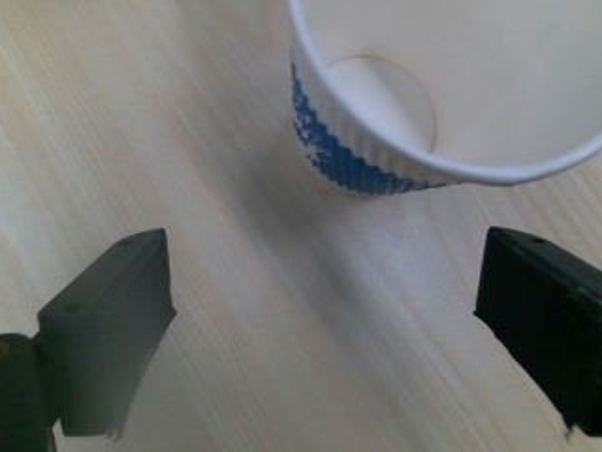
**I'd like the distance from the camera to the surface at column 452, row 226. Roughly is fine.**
about 17 centimeters

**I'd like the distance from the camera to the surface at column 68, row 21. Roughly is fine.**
about 16 centimeters

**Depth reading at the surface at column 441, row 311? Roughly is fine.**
about 17 centimeters

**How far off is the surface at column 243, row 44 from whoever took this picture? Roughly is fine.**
about 17 centimeters

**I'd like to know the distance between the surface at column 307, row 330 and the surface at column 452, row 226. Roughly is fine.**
about 7 centimeters

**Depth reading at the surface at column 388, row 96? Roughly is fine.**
about 17 centimeters

